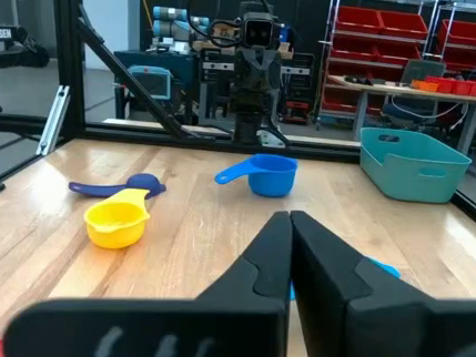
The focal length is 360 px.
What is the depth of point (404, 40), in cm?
383.8
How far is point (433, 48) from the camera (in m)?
4.058
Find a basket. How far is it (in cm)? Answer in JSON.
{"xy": [414, 166], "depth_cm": 56.2}
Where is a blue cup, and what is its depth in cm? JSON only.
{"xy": [269, 169], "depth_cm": 59.0}
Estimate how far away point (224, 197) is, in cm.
54.2
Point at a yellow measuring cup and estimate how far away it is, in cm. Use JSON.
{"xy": [115, 234], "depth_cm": 37.7}
